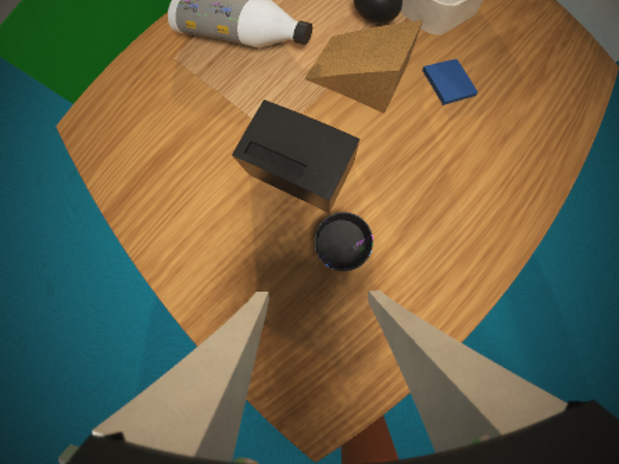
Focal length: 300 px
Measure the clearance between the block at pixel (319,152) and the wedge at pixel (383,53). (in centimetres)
7.4 cm

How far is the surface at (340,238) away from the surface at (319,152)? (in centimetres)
9.9 cm

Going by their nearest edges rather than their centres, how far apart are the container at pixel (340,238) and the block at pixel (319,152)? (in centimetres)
0.9 cm

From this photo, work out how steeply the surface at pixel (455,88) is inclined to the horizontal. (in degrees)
0 deg

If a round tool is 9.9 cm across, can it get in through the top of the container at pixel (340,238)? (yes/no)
no

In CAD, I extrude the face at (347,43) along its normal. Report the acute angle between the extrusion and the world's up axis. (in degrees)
40 deg

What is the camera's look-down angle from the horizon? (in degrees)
84 deg

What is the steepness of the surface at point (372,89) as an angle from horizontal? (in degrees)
90 deg

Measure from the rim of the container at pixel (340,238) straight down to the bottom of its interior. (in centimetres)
4.4 cm

